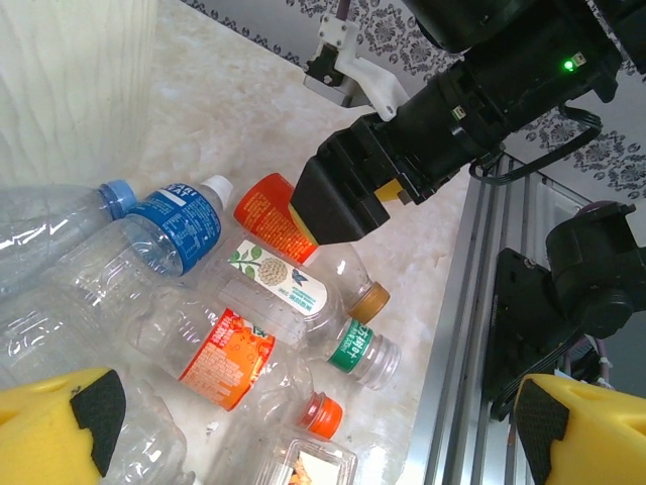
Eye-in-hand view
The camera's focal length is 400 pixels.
Prompt: In the direction the fingers point, how far is the bottle at (218, 354) ahead of the jaws? Use cm. Spell it out.
Response: Thirteen centimetres

Prompt: What direction, left or right, puts the gripper in line with the bottle at (218, 354)?
Response: Left

